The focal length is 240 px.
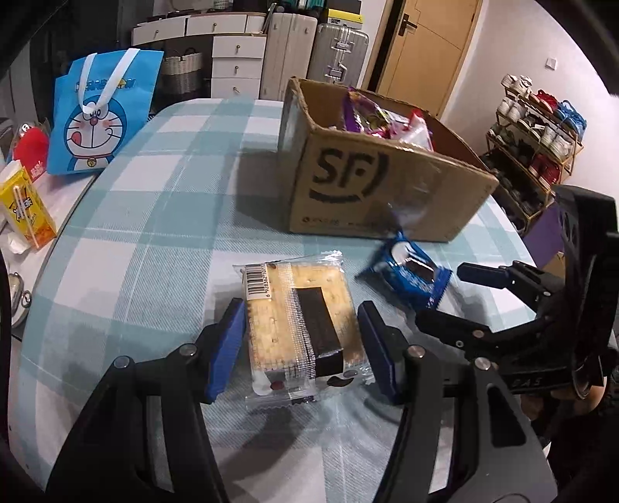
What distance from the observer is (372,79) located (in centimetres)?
171.6

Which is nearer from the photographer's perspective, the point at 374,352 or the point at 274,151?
the point at 374,352

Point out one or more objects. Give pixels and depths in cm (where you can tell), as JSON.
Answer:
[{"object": "clear-wrapped cracker sandwich pack", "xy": [302, 321]}, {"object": "open cardboard box", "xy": [387, 186], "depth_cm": 17.7}, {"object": "yellow drink carton", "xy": [26, 212]}, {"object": "checked tablecloth", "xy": [155, 232], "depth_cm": 18.8}, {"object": "blue cartoon bag", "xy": [100, 116]}, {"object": "shoe rack", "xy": [530, 139]}]

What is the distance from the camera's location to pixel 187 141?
297mm

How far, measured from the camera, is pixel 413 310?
18.5cm

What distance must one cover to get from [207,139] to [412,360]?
351 mm

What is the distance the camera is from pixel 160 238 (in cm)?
18.5

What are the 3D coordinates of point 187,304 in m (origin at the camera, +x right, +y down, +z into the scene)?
(-0.083, 0.045, 0.155)

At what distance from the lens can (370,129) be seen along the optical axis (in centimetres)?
17.9

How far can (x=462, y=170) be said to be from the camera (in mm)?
166

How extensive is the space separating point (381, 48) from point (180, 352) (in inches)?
91.78

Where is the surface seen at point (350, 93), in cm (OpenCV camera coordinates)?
(4.3, -13.4, 18.1)

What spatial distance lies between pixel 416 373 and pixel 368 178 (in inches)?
5.55

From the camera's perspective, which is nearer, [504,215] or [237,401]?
[237,401]

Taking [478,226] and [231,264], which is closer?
[231,264]

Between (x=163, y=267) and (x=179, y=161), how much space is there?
0.162 metres

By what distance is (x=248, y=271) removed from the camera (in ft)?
0.419

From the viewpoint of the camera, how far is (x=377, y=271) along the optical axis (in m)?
0.190
